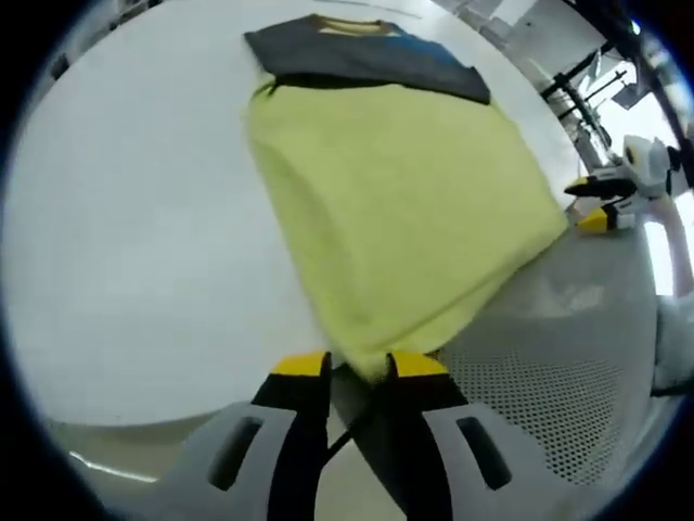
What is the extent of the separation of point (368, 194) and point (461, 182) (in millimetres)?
88

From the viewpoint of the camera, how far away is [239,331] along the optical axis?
11.0 centimetres

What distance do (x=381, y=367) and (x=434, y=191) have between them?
0.412 ft

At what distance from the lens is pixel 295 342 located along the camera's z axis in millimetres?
118

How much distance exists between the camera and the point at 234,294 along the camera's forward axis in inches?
4.50

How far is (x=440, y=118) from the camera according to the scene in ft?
0.61

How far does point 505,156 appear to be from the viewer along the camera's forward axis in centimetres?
21.1

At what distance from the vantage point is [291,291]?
124 mm

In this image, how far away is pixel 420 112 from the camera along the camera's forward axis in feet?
0.59

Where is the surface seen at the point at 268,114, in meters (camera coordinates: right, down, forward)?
(-0.066, -0.106, 0.142)

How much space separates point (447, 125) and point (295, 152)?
0.496ft

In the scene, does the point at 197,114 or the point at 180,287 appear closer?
the point at 180,287

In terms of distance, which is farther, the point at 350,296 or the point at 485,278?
the point at 485,278

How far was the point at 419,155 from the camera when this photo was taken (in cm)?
16.6

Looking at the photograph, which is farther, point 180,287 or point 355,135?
point 355,135

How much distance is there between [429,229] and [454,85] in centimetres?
24.1

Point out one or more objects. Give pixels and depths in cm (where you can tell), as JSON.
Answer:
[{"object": "white table", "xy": [119, 271]}, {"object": "yellow garment", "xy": [401, 217], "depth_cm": 14.5}]

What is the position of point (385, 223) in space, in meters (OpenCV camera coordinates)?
(0.018, -0.020, 0.141)
